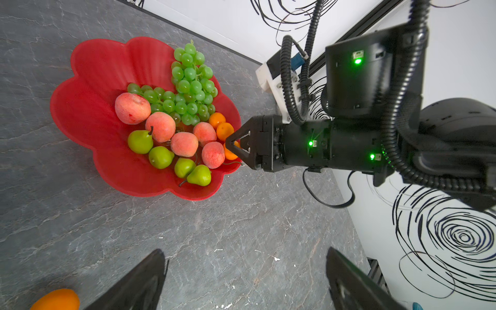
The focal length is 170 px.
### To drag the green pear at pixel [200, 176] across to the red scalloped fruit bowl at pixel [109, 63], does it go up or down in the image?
up

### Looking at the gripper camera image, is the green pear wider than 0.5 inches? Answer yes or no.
yes

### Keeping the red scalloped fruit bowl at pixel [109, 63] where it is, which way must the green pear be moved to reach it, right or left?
left

